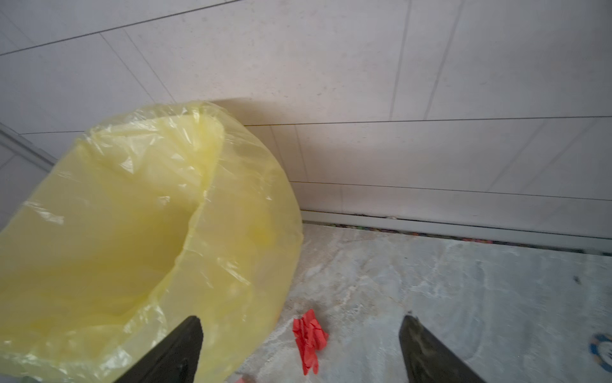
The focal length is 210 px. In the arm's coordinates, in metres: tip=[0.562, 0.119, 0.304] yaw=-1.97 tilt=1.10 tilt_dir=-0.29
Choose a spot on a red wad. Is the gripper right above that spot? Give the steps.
Red wad: at (309, 338)
Going straight down, the gripper lands at: (333, 359)
Gap right in the image: about -0.029 m
Gap up in the image: about 0.023 m
Image right, in the arm's axes = (cos(yaw), sin(yaw)) = (cos(-1.97), sin(-1.97)) = (-0.389, -0.921)
Image up, in the arm's axes = (-sin(yaw), cos(yaw)) = (0.921, -0.389)
Move = gap right * image right + gap up * image up = -0.029 * (-0.389, -0.921) + 0.023 * (0.921, -0.389) = (0.032, 0.018) m
Target = tip + move = (0.562, 0.119) + (0.032, 0.018) = (0.594, 0.137) m
Distance to move = sqrt(0.032^2 + 0.018^2) = 0.037 m
Lined up (within 0.02 m)? 0.037 >= 0.02, so no
